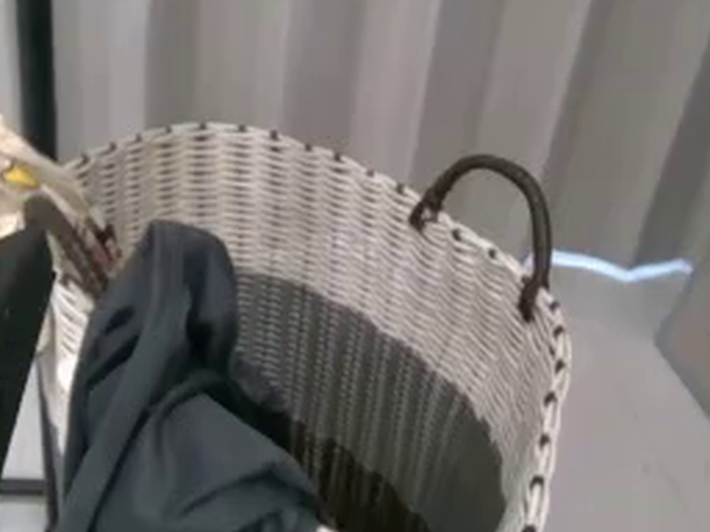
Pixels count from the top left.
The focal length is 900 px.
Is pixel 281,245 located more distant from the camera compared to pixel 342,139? No
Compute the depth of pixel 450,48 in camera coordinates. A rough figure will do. 130 cm
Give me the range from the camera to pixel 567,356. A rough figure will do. 57 cm
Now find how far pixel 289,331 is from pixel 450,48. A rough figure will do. 60 cm
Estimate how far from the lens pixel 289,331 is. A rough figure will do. 89 cm
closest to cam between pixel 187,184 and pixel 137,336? Pixel 137,336
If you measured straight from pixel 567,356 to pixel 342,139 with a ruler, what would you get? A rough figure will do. 88 cm
